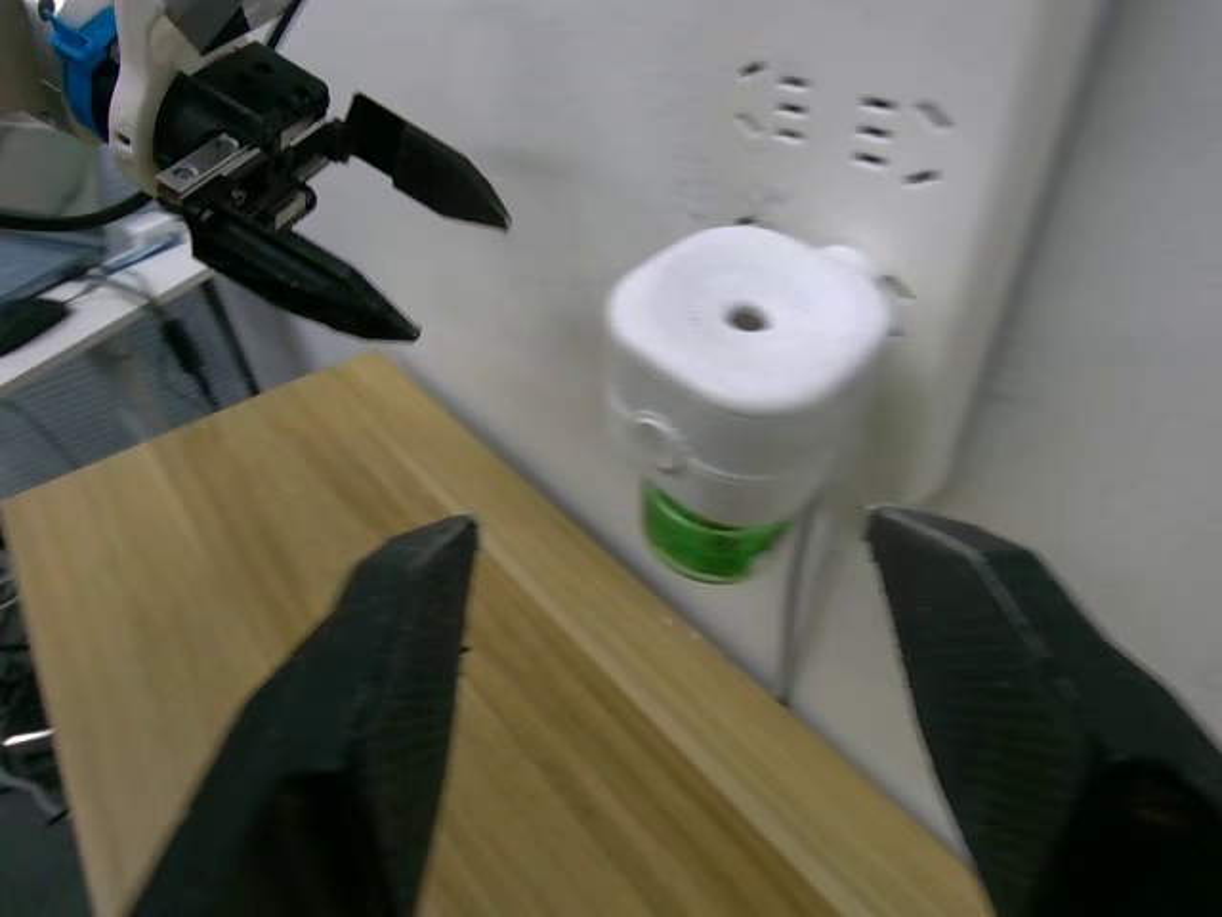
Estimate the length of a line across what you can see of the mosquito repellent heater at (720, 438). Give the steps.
True size ≈ 9.9 cm
Endpoints: (687, 578), (770, 229)
Size in pixels = √((770 - 687)² + (578 - 229)²) = 359 px
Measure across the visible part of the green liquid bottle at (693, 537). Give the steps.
True size ≈ 3.4 cm
Endpoints: (643, 524), (759, 556)
Size in pixels = √((759 - 643)² + (556 - 524)²) = 120 px
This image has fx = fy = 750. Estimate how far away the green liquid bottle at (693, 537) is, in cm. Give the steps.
Distance from the camera = focal length × true size / size in pixels = 750 × 3.4 / 120 = 21.2 cm
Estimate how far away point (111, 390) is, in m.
0.943
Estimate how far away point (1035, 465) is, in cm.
20.3
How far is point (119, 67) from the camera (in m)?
0.221
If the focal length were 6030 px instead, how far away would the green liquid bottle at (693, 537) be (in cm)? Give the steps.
Distance from the camera = focal length × true size / size in pixels = 6030 × 3.4 / 120 = 170.8 cm
